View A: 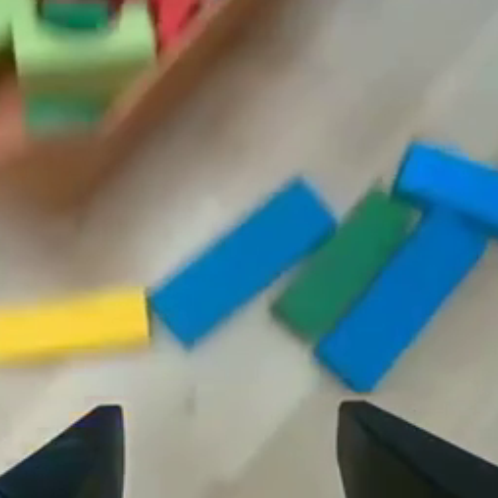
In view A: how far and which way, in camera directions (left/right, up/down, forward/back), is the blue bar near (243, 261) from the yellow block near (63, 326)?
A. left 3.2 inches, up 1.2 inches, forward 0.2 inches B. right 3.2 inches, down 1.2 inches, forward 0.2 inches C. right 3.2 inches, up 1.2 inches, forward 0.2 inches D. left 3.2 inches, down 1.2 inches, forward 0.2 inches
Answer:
C. right 3.2 inches, up 1.2 inches, forward 0.2 inches
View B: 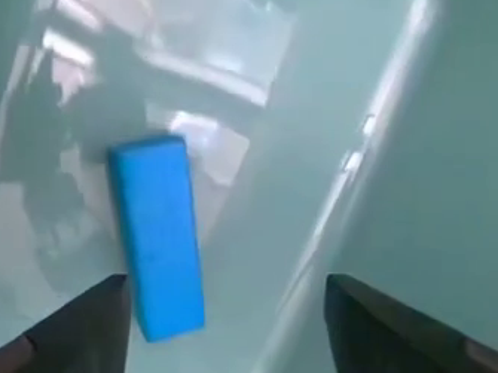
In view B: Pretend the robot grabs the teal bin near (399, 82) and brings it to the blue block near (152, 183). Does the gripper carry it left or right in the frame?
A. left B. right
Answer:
A. left
